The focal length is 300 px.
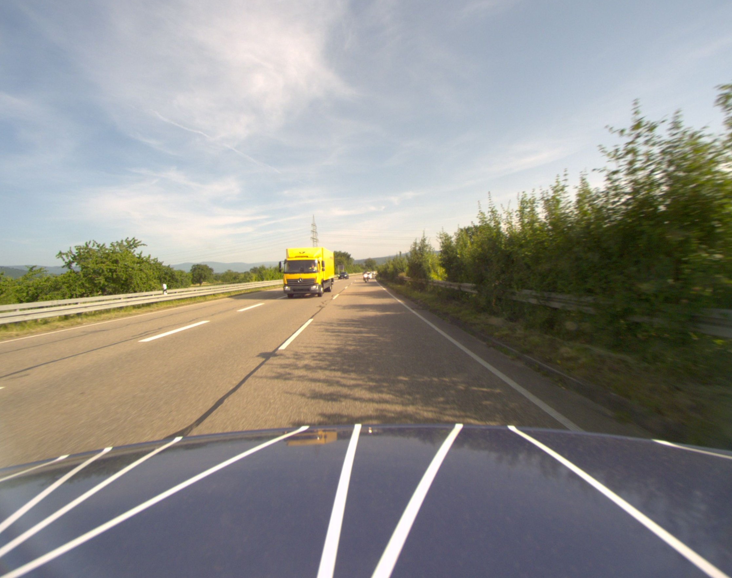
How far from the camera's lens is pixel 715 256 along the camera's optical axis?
3.34 meters

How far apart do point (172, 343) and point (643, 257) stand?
375 inches

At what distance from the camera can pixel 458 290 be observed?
11326mm

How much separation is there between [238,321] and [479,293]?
8.45 meters

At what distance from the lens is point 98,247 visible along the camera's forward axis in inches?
1020

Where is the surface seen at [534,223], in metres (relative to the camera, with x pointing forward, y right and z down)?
(6.44, 3.60, -1.41)

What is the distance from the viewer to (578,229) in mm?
4905

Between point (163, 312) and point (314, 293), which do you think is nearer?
point (163, 312)

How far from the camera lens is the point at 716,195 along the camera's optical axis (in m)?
3.30

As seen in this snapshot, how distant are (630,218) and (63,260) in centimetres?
3844

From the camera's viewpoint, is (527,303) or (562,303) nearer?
(562,303)

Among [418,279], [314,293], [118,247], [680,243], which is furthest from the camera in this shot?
[118,247]

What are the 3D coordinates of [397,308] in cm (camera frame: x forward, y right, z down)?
(1330, 136, 84)

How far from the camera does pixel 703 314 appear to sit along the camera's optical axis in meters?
3.24

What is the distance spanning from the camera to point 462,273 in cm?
1131

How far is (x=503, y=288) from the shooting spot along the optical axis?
7.62 meters

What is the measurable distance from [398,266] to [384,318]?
21.0 meters

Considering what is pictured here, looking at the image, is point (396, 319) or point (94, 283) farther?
point (94, 283)

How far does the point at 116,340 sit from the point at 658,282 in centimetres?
1159

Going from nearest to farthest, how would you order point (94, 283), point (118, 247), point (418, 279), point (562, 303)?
1. point (562, 303)
2. point (418, 279)
3. point (94, 283)
4. point (118, 247)

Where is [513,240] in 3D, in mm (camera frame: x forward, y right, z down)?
(7403, 3614, -1195)

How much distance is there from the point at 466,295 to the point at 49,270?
35255 mm

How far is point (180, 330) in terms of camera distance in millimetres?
9485
